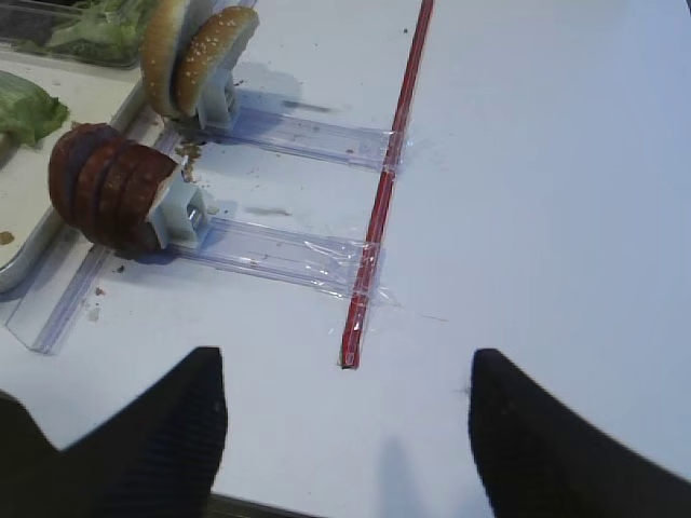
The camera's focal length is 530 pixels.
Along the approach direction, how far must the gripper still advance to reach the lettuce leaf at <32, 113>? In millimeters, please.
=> Roughly 287 mm ahead of the tips.
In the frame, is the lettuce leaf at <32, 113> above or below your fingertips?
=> The lettuce leaf at <32, 113> appears above the fingertips in the frame.
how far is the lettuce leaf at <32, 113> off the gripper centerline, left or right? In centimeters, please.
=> Close to 22.2 cm to the left.
